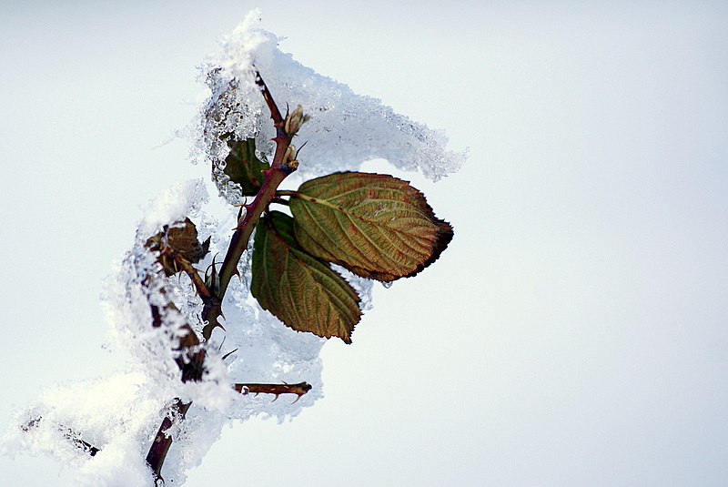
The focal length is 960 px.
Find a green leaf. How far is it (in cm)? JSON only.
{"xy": [369, 225], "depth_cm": 30.8}
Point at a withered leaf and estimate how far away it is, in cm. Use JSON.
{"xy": [177, 245], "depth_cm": 28.5}
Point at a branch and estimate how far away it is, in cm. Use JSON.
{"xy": [258, 202], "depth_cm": 29.9}
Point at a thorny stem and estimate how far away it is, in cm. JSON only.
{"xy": [227, 275], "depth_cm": 30.1}
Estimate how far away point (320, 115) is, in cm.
31.9
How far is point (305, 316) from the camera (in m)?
0.321
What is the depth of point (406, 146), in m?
0.331
